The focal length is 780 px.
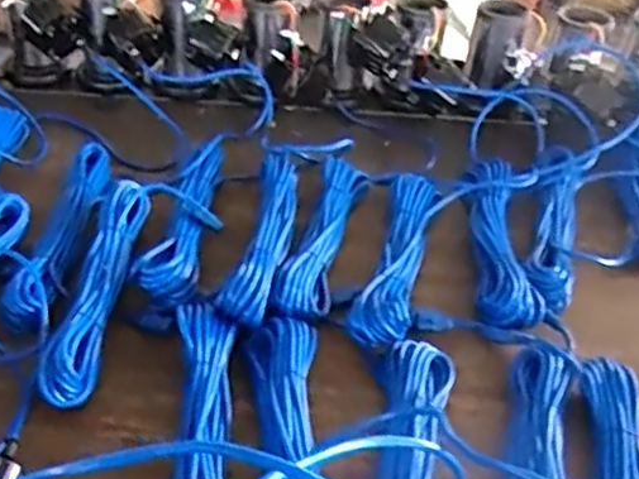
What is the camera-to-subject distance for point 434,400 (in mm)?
873

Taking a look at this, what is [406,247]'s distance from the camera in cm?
107.2

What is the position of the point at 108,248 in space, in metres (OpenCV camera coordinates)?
(-0.271, 0.011, 0.982)

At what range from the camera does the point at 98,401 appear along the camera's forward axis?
0.864m

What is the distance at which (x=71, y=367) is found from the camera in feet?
2.722

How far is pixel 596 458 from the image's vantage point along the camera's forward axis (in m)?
0.821

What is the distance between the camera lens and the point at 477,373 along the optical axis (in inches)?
37.17

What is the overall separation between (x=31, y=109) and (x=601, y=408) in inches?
42.42

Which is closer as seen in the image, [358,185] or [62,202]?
[62,202]

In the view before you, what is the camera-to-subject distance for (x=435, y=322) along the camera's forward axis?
977 millimetres

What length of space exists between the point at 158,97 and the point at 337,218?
0.526m

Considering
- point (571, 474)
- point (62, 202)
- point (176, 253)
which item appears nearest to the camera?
point (571, 474)

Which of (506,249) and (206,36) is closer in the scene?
(506,249)

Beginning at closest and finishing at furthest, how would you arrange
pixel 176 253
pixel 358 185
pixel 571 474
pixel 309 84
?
1. pixel 571 474
2. pixel 176 253
3. pixel 358 185
4. pixel 309 84

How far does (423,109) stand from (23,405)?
86.4cm

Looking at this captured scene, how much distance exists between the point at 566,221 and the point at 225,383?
58.2 cm

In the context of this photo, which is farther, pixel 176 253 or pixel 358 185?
pixel 358 185

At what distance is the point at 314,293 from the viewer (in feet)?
3.194

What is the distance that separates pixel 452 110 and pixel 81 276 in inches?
29.00

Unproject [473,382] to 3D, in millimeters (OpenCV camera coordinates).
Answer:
(182, 169, 933)

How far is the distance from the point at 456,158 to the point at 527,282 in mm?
446

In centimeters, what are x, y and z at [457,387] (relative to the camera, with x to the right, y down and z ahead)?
(16.0, 17.2, 91.7)

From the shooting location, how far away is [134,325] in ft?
3.107
